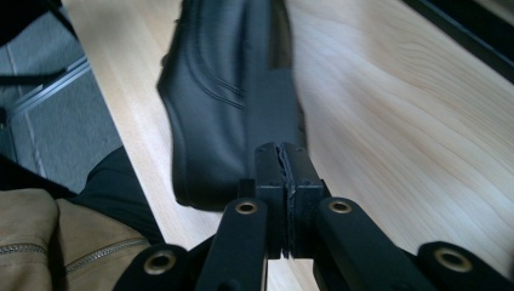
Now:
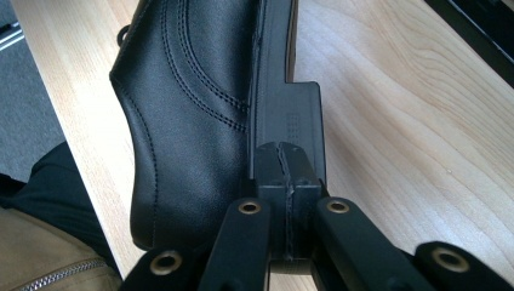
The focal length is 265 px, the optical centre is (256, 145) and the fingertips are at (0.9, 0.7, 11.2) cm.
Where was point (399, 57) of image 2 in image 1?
[385, 51]
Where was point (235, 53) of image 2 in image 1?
[236, 56]
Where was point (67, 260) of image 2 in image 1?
[120, 237]
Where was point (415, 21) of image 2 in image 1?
[397, 21]
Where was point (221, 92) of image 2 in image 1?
[227, 85]
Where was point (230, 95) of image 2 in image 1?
[233, 86]
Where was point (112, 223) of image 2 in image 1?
[157, 201]
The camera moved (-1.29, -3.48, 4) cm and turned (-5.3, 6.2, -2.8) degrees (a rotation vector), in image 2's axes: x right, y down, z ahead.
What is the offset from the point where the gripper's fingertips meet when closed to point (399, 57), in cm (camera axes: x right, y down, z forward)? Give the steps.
Same point in image 1: (385, 51)
Lens distortion: small
With the camera's turn undone = (385, 51) rotated by (5.3, -6.2, 2.8) degrees = (360, 33)
Disparity in x = 360 - 399 = -39 px
Pixels from centre = 360 - 256 = 104 px
Depth = (focal length * move right - pixels from centre * move ahead) / disparity = (265 * (-1.29) - 104 * 4) / (-39) = (-341.85 - 416) / (-39) = -757.85 / (-39) = 19.4 cm
Right of the camera = (x - centre x) * depth / focal length = (399 - 256) * 19.4 / 265 = 10.5 cm
Down from the camera = (y - centre y) * depth / focal length = (57 - 145) * 19.4 / 265 = -6.4 cm
From the fingertips = (right, down, depth) - fingertips = (10.5, -6.4, 19.4) - (0.9, 0.7, 11.2) = (9.6, -7.1, 8.2) cm
Would the fingertips close on that exact spot? no
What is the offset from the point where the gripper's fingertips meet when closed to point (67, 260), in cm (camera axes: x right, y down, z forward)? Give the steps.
Same point in image 1: (120, 237)
Lens distortion: small
With the camera's turn undone = (120, 237) rotated by (5.3, -6.2, 2.8) degrees = (82, 208)
Disparity in y = 208 - 260 = -52 px
Pixels from centre = 208 - 145 = 63 px
Depth = (focal length * move down - pixels from centre * move ahead) / disparity = (265 * (-3.48) - 63 * 4) / (-52) = (-922.2 - 252) / (-52) = -1174.2 / (-52) = 22.6 cm
Right of the camera ~ -16.4 cm
Down from the camera ~ 9.9 cm
From the fingertips = (right, down, depth) - fingertips = (-16.4, 9.9, 22.6) - (0.9, 0.7, 11.2) = (-17.3, 9.2, 11.4) cm
Would the fingertips close on that exact spot? no
